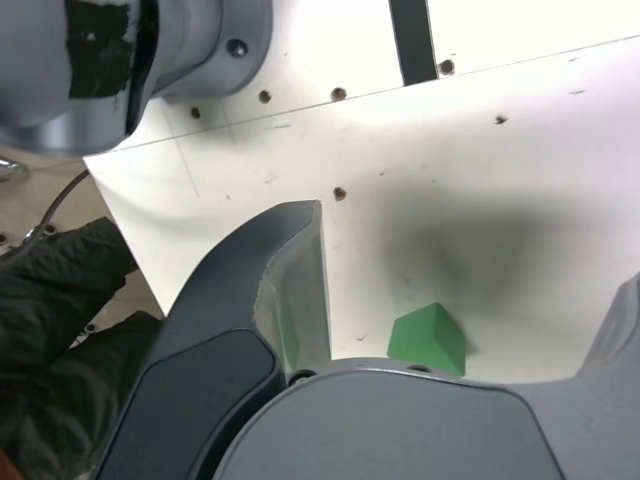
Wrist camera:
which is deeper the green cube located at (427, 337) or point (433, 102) green cube located at (427, 337)
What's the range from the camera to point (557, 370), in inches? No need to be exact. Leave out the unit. 12
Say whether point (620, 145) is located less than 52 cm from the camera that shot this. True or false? True
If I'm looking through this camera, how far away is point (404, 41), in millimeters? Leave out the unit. 217
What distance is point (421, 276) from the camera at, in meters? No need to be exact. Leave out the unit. 0.29
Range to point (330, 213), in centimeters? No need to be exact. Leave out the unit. 29
